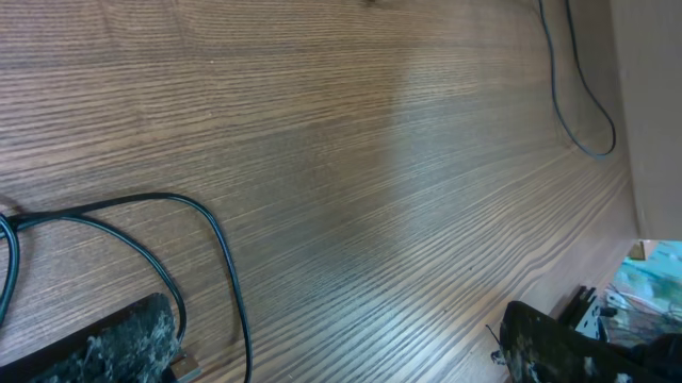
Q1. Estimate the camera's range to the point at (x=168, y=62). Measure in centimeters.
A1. 19.5 cm

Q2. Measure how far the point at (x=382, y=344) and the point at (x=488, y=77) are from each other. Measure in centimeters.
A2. 32.2 cm

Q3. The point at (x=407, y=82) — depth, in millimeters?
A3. 319 mm

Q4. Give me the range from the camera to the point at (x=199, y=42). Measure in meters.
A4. 0.206 m

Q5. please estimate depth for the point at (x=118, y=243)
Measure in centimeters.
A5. 17.7 cm

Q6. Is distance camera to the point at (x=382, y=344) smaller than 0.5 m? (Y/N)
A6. Y

